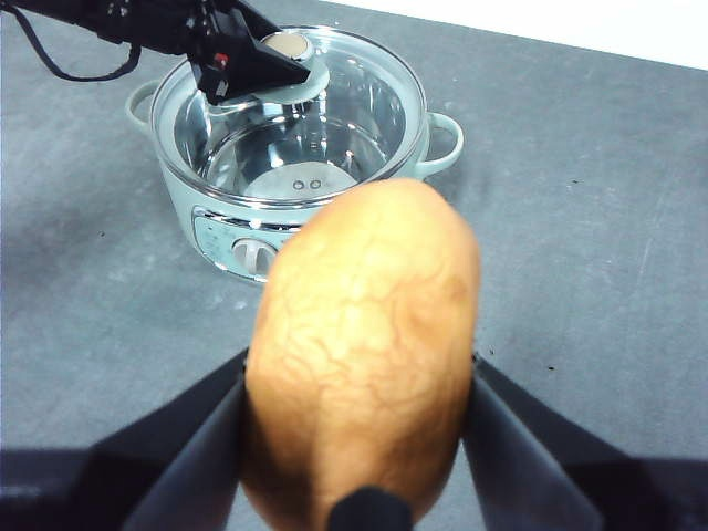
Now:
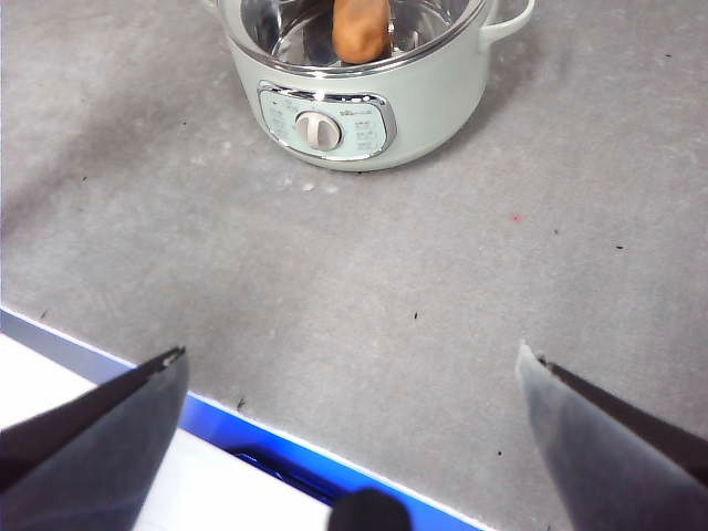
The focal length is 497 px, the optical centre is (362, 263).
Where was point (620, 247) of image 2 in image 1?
[551, 368]
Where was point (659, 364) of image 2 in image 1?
hidden
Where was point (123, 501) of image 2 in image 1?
on the gripper
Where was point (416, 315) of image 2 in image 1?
hidden
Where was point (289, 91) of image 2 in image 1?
[223, 217]
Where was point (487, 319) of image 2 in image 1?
hidden
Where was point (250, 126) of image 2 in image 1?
[177, 239]
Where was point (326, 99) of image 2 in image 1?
[263, 227]
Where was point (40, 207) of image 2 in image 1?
out of view
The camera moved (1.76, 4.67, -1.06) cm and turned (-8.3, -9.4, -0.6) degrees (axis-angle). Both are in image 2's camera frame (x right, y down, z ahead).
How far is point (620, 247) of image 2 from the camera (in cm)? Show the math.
In image 1: (551, 368)
Lens distortion: small
Corrected for the turn = (551, 368) rotated by (8.3, 9.4, 0.6) degrees = (645, 302)
Disparity in y = 302 - 247 = 55 px
Pixels from centre = 302 - 263 = 39 px
Depth = (focal length * move down - pixels from centre * move ahead) / disparity = (497 * 4.67 - 39 * (-1.06)) / 55 = (2320.99 - (-41.34)) / 55 = 2362.33 / 55 = 43.0 cm
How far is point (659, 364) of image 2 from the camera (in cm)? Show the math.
In image 1: hidden, so can't triangulate
Estimated depth ≈ 38.6 cm
